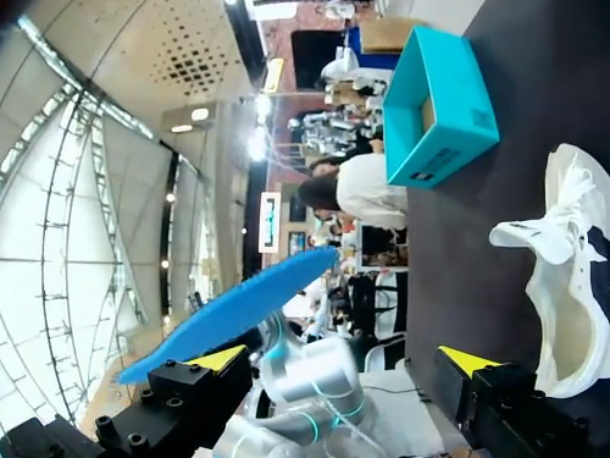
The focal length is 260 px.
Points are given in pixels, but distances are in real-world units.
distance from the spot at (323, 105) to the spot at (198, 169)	3.35m
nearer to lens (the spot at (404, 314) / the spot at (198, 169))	The spot at (404, 314)
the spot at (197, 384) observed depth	0.06m
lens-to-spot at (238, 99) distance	5.59m
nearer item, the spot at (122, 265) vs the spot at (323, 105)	The spot at (122, 265)
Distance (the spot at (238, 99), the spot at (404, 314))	6.03m
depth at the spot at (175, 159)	5.58m
